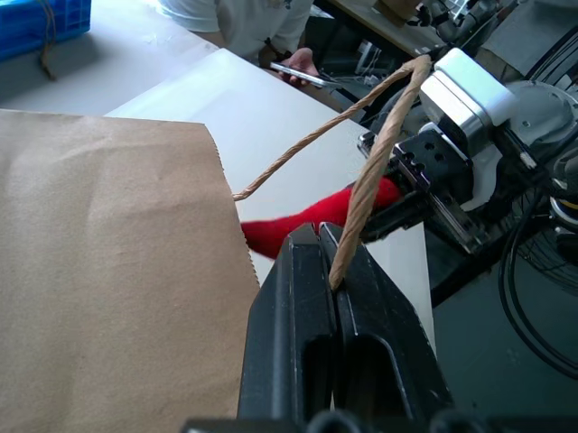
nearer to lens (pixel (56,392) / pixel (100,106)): pixel (56,392)
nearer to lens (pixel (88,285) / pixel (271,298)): pixel (271,298)
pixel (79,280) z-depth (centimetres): 11
